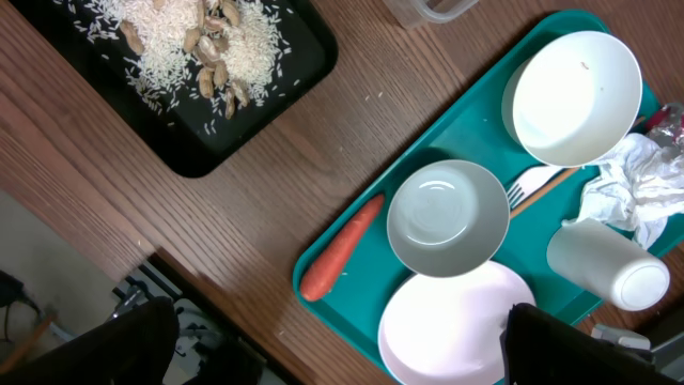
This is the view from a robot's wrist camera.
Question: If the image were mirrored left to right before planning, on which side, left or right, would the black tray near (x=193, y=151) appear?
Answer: right

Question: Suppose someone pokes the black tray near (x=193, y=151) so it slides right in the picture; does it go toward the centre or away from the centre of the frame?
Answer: toward the centre

